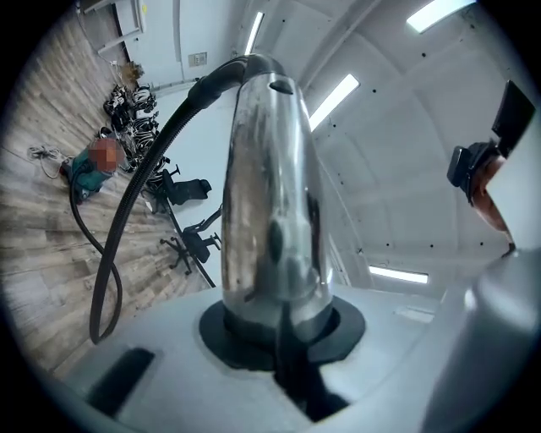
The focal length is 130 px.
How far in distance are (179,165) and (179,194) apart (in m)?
0.828

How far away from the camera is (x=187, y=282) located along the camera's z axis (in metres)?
1.542

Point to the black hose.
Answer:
[127,203]

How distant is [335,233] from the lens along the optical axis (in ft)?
10.834

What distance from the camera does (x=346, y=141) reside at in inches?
89.51

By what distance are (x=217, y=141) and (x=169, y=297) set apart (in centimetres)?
308.1

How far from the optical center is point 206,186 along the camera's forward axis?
239.2 cm

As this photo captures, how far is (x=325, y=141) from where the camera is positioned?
263.2cm

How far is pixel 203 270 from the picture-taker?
7.509ft

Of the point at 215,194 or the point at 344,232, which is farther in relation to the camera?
the point at 344,232

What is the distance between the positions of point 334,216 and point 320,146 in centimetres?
183.4

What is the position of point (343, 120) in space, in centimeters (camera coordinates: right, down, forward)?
(137.5, -188.5, 202.1)

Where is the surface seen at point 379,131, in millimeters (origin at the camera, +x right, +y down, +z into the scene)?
(1859, -1476, 1627)

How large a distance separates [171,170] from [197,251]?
6.249ft

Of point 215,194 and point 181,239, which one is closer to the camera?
point 181,239

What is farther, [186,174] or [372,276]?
[372,276]

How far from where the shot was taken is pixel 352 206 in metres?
3.014

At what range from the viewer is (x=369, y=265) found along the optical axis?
7.290ft
